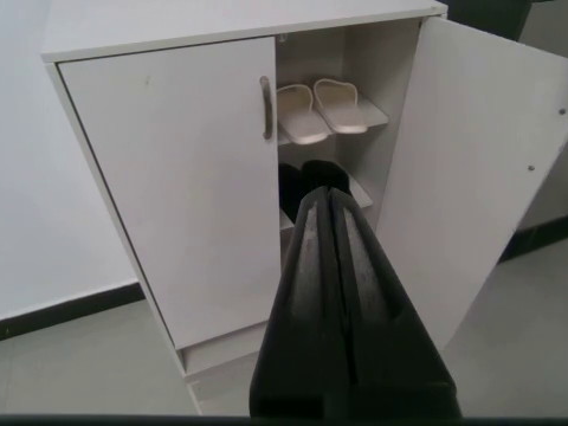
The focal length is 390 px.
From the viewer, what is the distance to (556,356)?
899mm

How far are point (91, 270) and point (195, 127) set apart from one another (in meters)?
0.581

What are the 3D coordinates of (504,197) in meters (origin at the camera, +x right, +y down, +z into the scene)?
(0.313, -0.023, 0.541)

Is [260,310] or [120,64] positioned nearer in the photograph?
[120,64]

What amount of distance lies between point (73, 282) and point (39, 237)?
0.148 metres

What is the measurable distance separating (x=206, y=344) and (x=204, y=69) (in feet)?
2.085

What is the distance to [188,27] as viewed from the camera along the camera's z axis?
0.408 meters

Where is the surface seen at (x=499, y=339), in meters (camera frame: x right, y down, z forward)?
(0.525, 0.306, 0.922)

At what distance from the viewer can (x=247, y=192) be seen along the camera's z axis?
1.845 feet

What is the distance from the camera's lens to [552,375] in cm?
87.4

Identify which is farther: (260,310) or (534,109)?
(260,310)

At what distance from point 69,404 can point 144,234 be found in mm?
533

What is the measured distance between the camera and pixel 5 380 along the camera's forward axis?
2.818 ft

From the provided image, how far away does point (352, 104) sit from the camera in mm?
660

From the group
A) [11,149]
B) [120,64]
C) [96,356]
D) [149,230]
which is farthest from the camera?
[96,356]

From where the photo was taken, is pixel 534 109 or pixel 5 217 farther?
pixel 5 217

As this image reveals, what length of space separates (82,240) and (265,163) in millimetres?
508

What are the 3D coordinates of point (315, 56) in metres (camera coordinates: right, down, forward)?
(0.061, -0.299, 0.744)

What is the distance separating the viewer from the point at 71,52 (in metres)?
0.371

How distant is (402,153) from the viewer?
68.0 centimetres

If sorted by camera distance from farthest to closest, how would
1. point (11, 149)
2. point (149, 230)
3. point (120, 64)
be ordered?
1. point (11, 149)
2. point (149, 230)
3. point (120, 64)

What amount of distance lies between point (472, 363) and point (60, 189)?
3.117ft

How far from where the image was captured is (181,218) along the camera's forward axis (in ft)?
1.795
